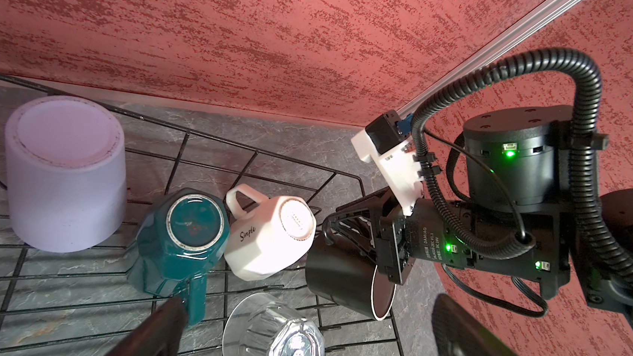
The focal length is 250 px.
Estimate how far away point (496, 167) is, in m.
0.18
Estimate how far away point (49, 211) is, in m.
0.19
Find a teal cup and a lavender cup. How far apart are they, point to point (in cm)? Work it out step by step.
Teal cup: pixel (181, 230), depth ≈ 20.5 cm
Lavender cup: pixel (65, 176), depth ≈ 16.8 cm
Difference in the image plane ≈ 7.3 cm
Depth difference = 20.5 - 16.8 = 3.7 cm
Total distance = sqrt(difference in the image plane^2 + depth difference^2) = sqrt(7.3^2 + 3.7^2) = 8.2 cm
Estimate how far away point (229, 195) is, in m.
0.34
